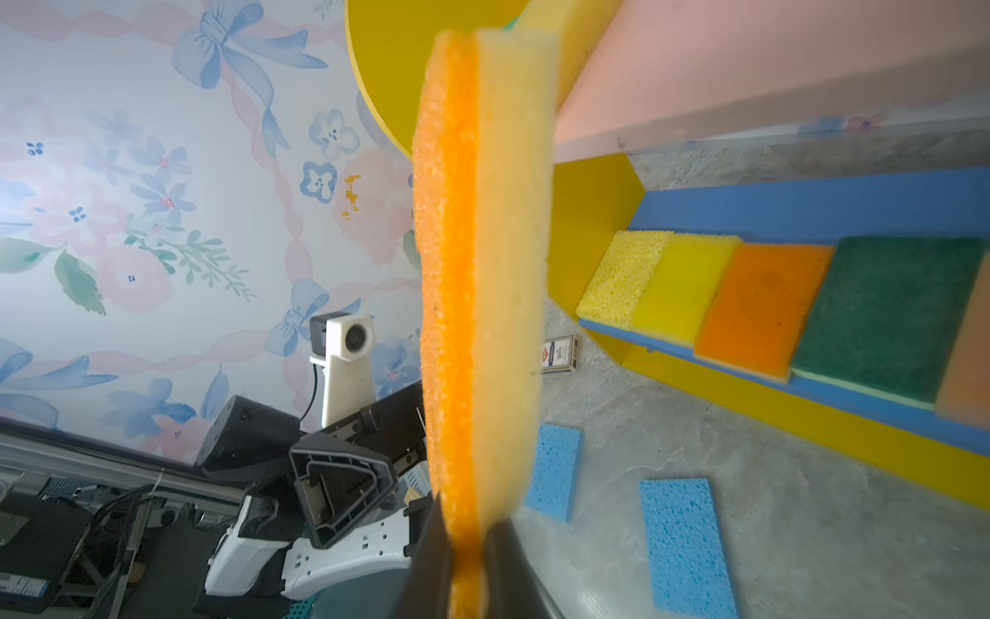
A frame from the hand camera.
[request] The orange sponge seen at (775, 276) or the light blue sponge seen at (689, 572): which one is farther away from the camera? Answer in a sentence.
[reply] Between the light blue sponge seen at (689, 572) and the orange sponge seen at (775, 276), the one that lies farther from the camera is the light blue sponge.
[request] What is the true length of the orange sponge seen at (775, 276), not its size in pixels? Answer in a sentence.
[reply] Lengthwise, the orange sponge seen at (775, 276) comes in at around 11.5 centimetres.
